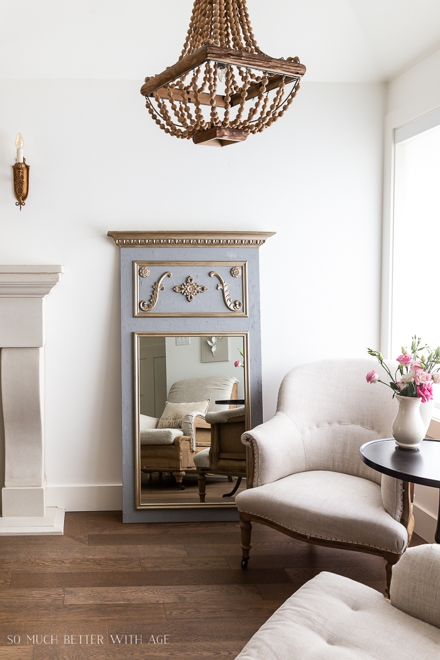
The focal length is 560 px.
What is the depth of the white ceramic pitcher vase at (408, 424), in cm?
243.2
